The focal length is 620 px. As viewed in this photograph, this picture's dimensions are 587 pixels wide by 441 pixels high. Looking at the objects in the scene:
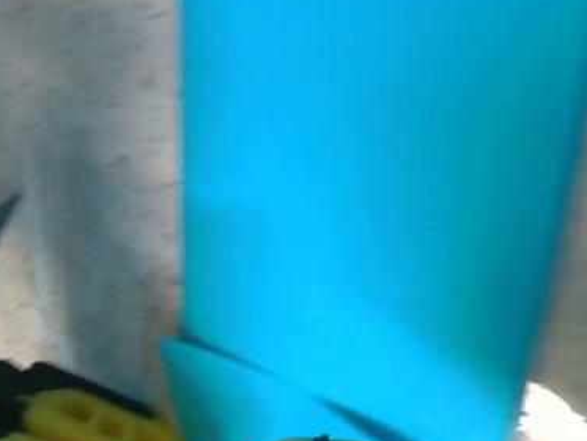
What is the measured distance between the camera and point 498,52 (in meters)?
0.096

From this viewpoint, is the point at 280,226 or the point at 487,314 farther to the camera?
the point at 280,226

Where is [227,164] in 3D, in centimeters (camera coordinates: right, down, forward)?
(-1.6, -1.3, 14.8)

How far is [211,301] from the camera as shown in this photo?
161mm

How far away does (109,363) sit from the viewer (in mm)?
211

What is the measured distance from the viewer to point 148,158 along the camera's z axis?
0.172 meters

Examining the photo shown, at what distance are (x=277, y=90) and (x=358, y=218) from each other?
1.30 inches

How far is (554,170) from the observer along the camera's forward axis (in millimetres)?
92

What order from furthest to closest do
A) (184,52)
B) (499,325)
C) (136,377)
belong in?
(136,377) → (184,52) → (499,325)

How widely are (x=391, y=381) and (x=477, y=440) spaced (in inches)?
0.79

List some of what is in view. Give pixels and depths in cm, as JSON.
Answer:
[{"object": "paper", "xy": [391, 172], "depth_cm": 11.4}]

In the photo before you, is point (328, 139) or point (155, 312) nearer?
point (328, 139)

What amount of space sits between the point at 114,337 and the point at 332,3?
136mm

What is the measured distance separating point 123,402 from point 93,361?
39 mm

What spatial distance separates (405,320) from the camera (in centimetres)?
11.7

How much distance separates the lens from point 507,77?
96mm

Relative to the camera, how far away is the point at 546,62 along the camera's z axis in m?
0.091

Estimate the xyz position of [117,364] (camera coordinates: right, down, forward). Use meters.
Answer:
(-0.059, 0.049, 0.208)
